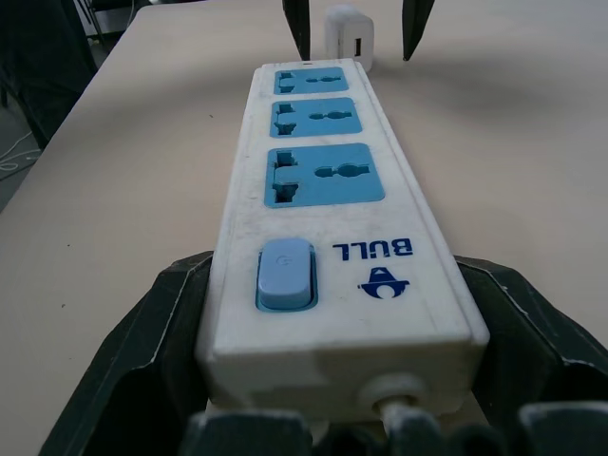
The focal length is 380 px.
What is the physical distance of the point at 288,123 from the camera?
0.135m

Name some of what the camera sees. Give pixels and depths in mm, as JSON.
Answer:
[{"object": "charger", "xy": [350, 34], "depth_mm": 233}, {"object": "strip", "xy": [328, 199], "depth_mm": 97}]

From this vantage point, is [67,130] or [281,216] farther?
[67,130]

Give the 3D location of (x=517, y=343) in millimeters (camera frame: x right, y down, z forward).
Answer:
(36, 19, 62)

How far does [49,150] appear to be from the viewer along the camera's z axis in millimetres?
218

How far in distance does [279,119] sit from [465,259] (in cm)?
8.5

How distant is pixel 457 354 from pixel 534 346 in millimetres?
12

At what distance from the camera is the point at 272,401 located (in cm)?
7.2

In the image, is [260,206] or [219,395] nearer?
[219,395]

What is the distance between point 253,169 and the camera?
11.3 centimetres

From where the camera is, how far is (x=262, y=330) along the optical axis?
6.7 cm

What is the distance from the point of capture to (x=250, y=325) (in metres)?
0.068

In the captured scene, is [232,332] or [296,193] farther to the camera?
[296,193]

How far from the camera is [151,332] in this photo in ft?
0.199

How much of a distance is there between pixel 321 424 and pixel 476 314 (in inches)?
1.49

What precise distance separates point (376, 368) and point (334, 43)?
226 millimetres

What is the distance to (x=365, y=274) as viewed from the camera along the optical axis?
75mm

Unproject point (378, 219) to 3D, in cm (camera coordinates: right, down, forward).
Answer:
(1.9, -0.2, 8.8)
